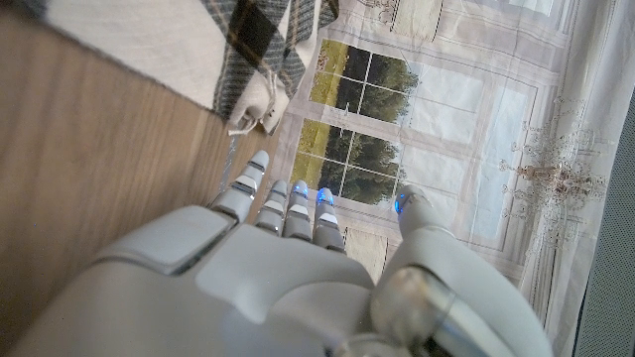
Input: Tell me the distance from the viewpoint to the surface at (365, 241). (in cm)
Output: 54.2
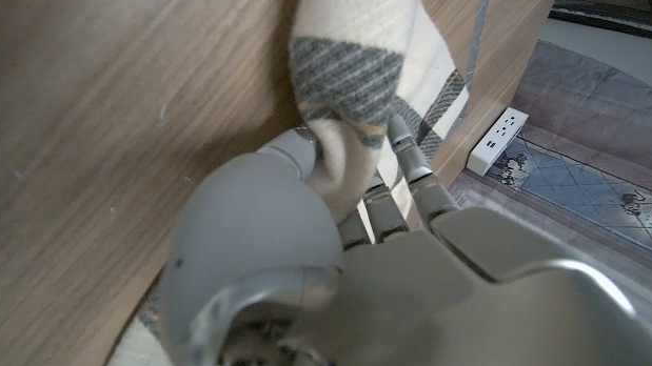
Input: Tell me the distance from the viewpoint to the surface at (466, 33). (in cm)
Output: 21.3
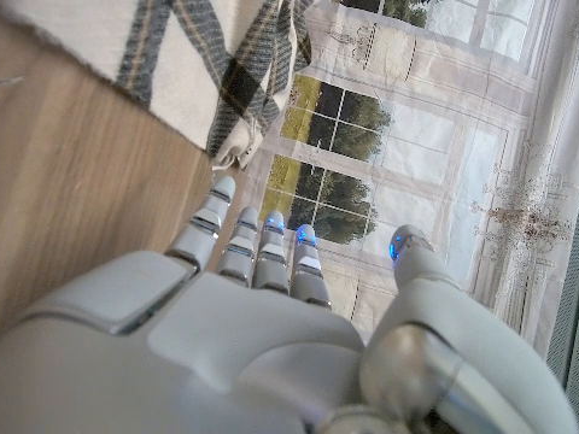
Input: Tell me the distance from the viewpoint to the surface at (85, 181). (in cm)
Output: 14.3
